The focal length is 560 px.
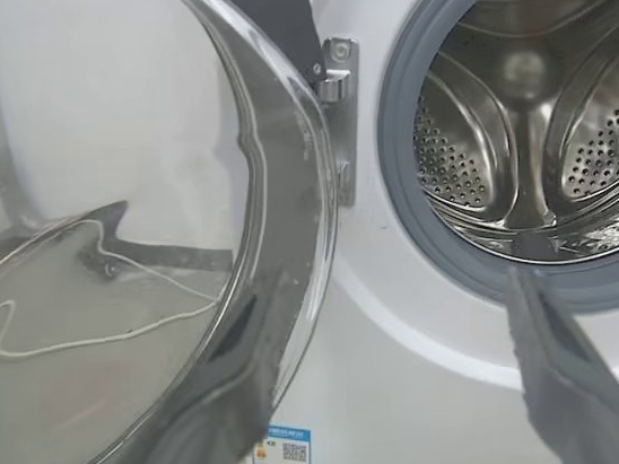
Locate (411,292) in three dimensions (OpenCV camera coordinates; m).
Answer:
(0.097, 0.059, 0.528)

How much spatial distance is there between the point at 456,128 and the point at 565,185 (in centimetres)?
19.9

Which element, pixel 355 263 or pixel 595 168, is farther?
pixel 595 168

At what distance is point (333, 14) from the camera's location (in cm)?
44.2

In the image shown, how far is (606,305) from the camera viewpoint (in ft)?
1.59

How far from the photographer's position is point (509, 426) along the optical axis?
21.48 inches

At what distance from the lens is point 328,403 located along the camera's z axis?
587mm

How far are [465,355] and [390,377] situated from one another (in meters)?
0.08

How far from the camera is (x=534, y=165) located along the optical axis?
83.2cm

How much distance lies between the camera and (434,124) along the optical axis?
2.682 feet

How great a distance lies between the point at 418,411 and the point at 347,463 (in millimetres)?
116

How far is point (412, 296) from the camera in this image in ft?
1.74

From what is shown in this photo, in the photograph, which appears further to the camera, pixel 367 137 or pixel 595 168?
pixel 595 168

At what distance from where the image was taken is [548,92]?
0.78 meters

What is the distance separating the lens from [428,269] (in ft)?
1.69

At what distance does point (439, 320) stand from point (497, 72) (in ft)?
1.41

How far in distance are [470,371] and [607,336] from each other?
0.14m

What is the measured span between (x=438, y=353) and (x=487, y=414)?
8.8 centimetres

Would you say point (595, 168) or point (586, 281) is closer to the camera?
point (586, 281)

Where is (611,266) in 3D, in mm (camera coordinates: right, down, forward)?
(286, 33, 491)

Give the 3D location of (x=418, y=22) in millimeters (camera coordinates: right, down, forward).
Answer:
(84, -163, 429)
